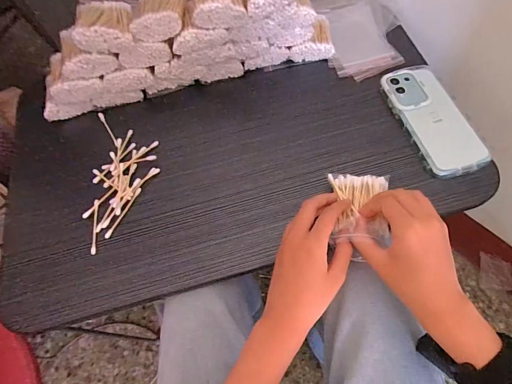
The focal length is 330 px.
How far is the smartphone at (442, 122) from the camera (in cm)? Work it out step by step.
Edges: (393, 71), (467, 172)
Real size parallel to the image plane ≈ 16.2 cm
Size in the image = √((467 − 393)² + (172 − 71)²) = 125 px
Depth = focal length × real size ÷ size in the image = 330 × 16.2 ÷ 125 = 42.8 cm
